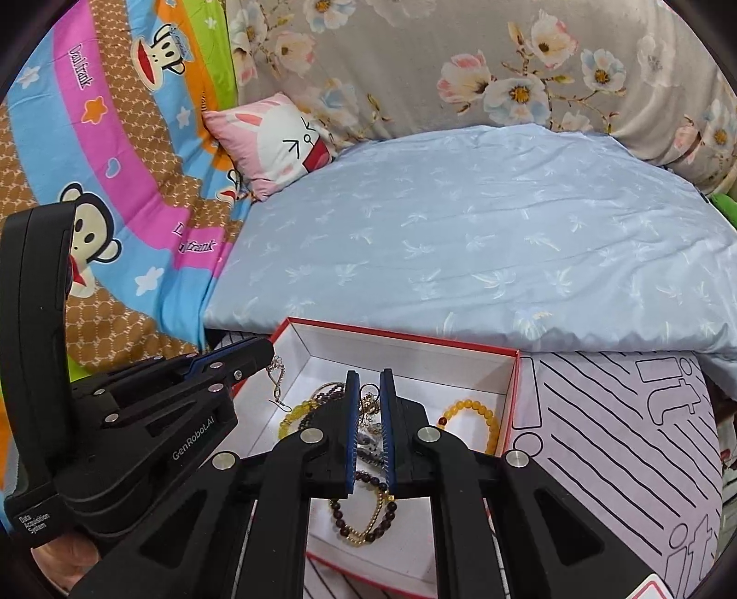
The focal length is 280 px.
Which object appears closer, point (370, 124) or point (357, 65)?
point (357, 65)

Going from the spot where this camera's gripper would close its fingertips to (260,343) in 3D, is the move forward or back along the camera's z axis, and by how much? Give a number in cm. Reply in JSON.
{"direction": "forward", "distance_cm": 3.5}

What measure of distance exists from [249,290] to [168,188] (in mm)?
395

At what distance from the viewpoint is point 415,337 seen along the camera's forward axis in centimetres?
23.2

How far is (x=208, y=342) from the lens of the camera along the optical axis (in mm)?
408

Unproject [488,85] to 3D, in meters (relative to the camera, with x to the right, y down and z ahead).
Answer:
(0.364, -0.689, 0.614)

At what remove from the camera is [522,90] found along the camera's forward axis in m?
0.586

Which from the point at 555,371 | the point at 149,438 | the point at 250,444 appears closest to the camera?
the point at 149,438

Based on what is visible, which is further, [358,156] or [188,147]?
[358,156]

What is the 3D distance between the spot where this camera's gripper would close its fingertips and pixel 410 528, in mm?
141

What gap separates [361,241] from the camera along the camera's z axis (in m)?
0.422

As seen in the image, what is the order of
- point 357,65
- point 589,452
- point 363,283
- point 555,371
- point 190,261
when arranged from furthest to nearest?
point 357,65 > point 190,261 > point 363,283 > point 555,371 > point 589,452

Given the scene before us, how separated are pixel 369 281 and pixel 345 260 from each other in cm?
6.6

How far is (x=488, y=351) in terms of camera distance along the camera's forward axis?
0.206 meters

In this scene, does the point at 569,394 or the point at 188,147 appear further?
the point at 188,147

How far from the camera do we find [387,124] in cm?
82.6

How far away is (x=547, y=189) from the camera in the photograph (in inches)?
16.97

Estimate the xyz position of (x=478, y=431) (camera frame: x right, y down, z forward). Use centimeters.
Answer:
(9.3, 10.4, 21.6)

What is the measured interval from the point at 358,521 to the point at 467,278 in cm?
26.7

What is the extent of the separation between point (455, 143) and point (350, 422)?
861 millimetres

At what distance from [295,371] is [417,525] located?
0.207 m

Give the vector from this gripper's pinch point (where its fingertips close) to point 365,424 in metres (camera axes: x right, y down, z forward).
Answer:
(-0.006, 0.067, 0.114)

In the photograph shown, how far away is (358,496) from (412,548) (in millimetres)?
64

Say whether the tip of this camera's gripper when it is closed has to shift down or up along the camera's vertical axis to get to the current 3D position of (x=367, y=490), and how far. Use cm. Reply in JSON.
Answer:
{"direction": "down", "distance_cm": 11.2}

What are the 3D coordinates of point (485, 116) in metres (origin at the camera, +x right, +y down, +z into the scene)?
(0.374, -0.625, 0.713)

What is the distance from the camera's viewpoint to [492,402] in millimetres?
231

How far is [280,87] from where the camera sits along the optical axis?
2.506 feet
